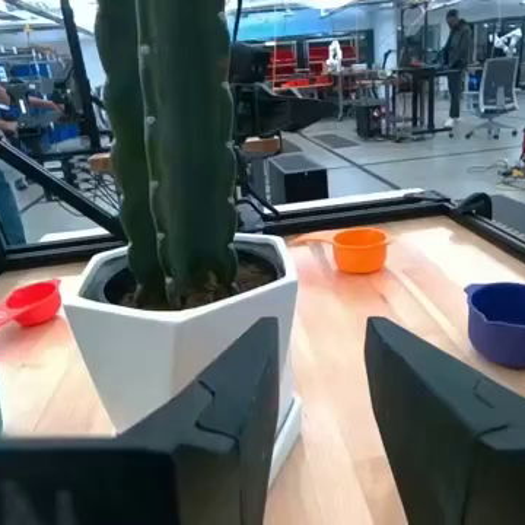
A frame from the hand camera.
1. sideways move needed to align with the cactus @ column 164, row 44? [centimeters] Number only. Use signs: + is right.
-6.6
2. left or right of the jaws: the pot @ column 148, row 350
left
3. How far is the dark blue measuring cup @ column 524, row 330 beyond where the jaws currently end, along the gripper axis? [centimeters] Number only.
22.7
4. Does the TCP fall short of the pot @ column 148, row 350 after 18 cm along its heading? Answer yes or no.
No.
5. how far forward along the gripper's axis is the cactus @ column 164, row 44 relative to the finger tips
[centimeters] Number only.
13.9
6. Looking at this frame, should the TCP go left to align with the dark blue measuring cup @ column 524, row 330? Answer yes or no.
No.
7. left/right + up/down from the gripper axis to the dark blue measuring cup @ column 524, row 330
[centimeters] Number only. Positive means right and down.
17.5, 12.3
